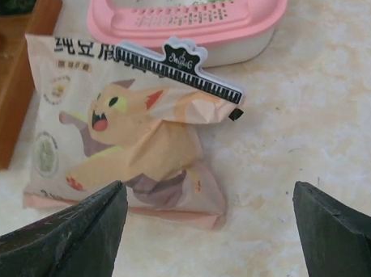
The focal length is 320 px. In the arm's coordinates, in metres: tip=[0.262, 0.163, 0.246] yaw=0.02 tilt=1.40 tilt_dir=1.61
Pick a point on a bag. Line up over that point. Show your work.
Bag: pixel (124, 141)
Spot straight below the gripper: (238, 265)
Offset right in the picture ≈ -0.107 m
Offset up in the picture ≈ 0.104 m
Picture right, in the arm's axes = (cos(yaw), sin(yaw)) = (cos(0.02), sin(0.02)) = (1.000, 0.020)
Picture up, in the arm's axes = (-sin(yaw), cos(yaw)) = (-0.020, 1.000)
Move = offset right × picture right + offset up × picture up = -0.107 × (1.000, 0.020) + 0.104 × (-0.020, 1.000) = (-0.109, 0.102) m
Target = tip + move = (0.262, 0.163) + (-0.109, 0.102) = (0.153, 0.265) m
Distance to move = √((-0.109)² + 0.102²) = 0.149 m
Lined up before the move (within 0.02 m)? 0.149 ≥ 0.02, so no
